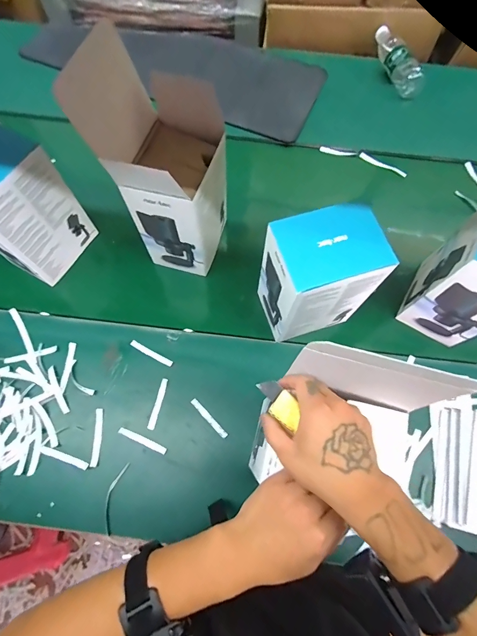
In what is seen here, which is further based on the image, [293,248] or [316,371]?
[293,248]

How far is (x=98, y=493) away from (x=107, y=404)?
0.465 feet

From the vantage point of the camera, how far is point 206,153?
1.773 feet

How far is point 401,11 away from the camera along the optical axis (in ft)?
2.93

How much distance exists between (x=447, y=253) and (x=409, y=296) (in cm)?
10.7

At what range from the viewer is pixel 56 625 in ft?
0.92

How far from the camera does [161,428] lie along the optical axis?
585mm

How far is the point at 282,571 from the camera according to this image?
30.2cm

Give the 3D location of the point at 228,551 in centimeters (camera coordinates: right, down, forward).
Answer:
(-1.0, 21.5, 30.9)

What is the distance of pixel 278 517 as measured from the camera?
30.6 cm

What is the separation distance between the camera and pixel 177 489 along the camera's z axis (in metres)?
0.55

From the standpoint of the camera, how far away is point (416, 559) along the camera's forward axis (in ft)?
0.83

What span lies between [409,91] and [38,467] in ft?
3.87

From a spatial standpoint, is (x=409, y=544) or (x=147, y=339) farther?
(x=147, y=339)

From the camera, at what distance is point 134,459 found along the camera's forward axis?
1.859ft

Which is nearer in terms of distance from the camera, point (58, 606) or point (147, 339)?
point (58, 606)

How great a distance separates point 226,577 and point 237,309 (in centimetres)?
58.4

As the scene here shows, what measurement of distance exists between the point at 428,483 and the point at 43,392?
683 millimetres

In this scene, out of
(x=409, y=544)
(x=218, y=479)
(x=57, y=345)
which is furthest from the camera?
(x=57, y=345)

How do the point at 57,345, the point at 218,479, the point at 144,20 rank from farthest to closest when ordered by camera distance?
the point at 144,20
the point at 57,345
the point at 218,479

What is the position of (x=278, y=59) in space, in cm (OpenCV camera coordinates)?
(11.3, -73.1, 95.2)

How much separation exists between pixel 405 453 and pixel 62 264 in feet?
2.40

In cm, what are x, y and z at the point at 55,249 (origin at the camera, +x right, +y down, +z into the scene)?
(-34.6, -13.0, 63.7)
